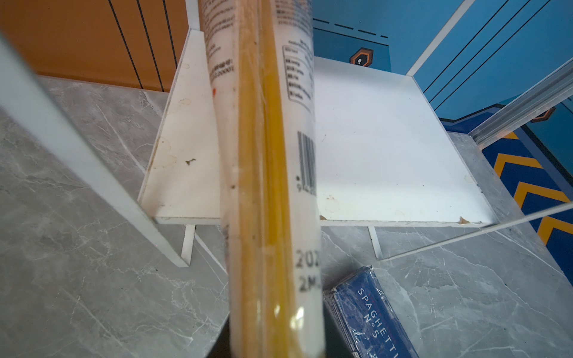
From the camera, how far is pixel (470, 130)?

About 57.7 centimetres.

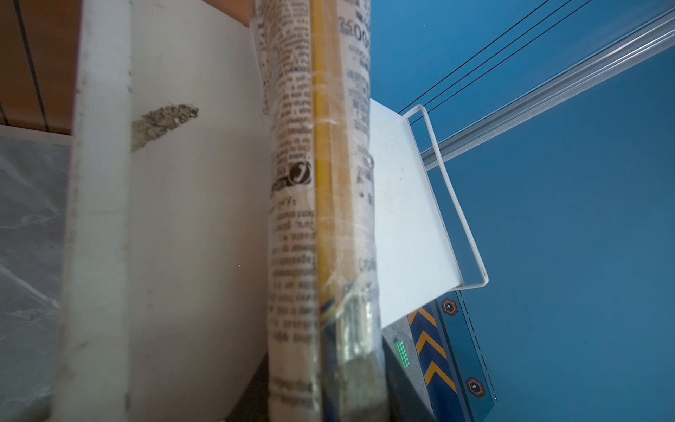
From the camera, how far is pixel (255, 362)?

About 9.7 centimetres.

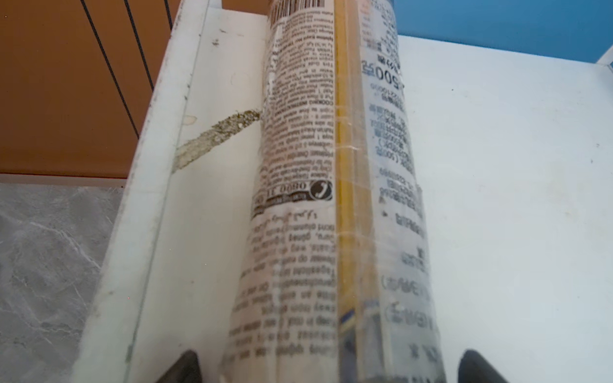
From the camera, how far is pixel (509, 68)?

About 20.9 centimetres.

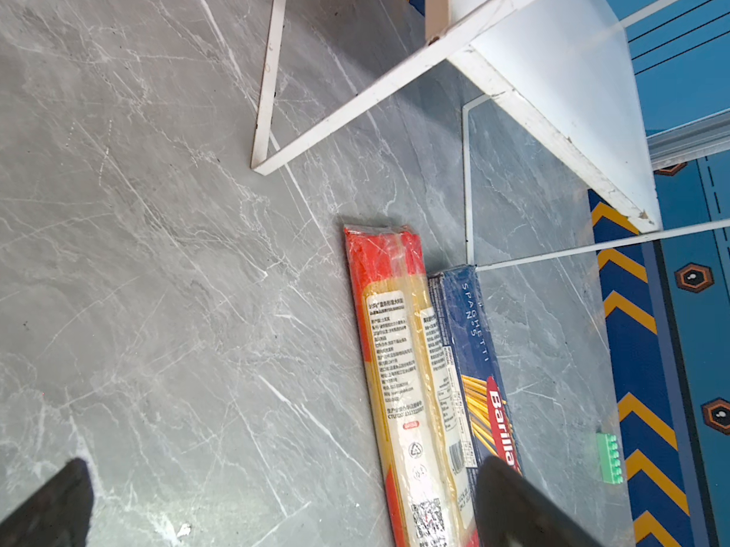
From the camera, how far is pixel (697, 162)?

About 79.0 centimetres.

